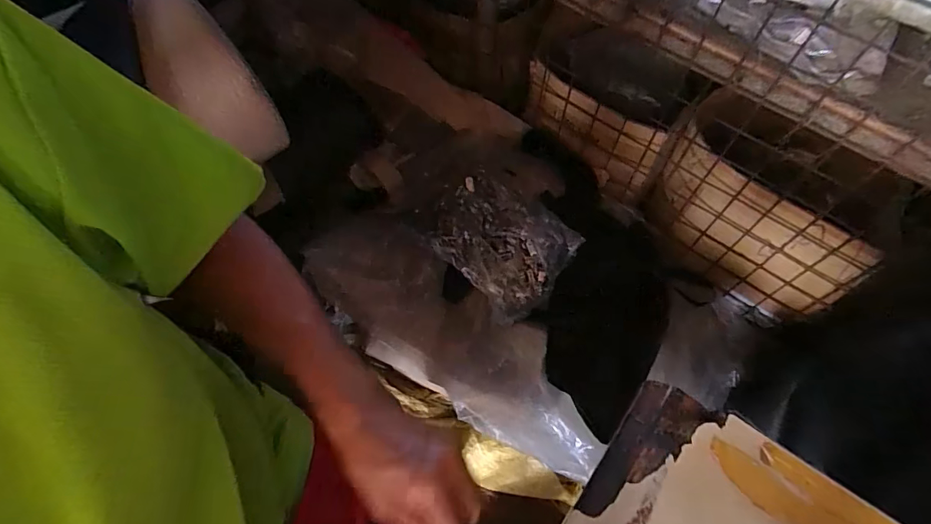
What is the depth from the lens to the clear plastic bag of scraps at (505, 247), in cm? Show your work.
Opposite edges: (445, 193), (554, 287)
Physical size across the line of sight: about 23.0 cm
Size in the image = sqrt((554 - 445)^2 + (287 - 193)^2) = 144 px
Focal length: about 450 px
Depth = focal length * physical size / size in the image = 450 * 23.0 / 144 = 71.9 cm
